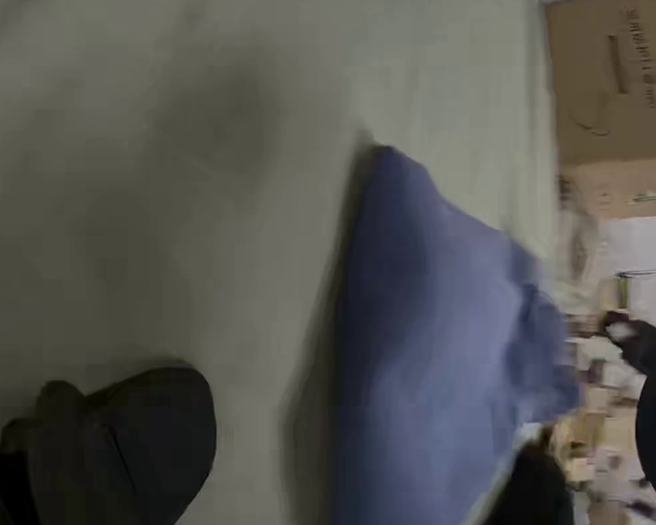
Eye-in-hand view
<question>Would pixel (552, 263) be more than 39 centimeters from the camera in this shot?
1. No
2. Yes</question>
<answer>2. Yes</answer>
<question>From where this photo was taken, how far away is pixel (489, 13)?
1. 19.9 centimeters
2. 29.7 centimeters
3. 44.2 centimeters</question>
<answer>2. 29.7 centimeters</answer>
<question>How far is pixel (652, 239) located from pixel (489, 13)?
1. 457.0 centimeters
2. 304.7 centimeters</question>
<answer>2. 304.7 centimeters</answer>
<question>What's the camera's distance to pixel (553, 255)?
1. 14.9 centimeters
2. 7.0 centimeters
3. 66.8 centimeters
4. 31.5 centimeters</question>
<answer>3. 66.8 centimeters</answer>
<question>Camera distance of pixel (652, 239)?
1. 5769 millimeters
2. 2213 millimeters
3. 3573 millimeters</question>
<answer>2. 2213 millimeters</answer>
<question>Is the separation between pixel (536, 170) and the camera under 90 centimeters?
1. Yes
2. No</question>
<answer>1. Yes</answer>
